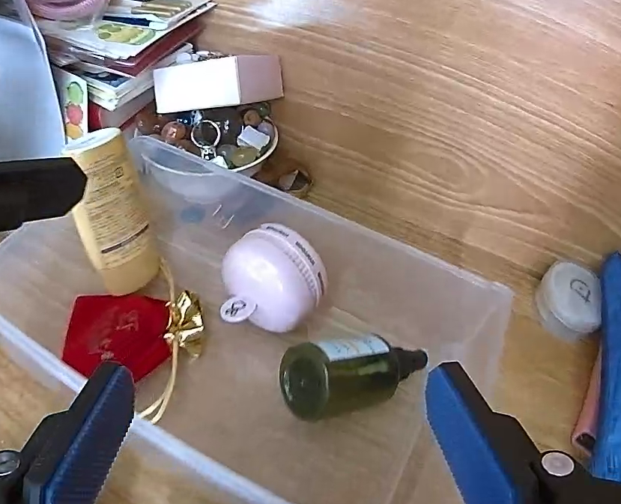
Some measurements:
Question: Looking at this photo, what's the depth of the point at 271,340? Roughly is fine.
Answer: Looks like 287 millimetres.

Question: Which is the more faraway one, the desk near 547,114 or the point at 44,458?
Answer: The desk near 547,114, by depth.

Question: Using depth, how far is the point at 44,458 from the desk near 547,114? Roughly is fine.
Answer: The distance is about 337 millimetres.

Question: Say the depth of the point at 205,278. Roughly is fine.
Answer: Looks like 311 millimetres.

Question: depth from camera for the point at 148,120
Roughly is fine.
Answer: 329 millimetres.

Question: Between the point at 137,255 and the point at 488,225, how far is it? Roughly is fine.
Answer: About 271 millimetres.

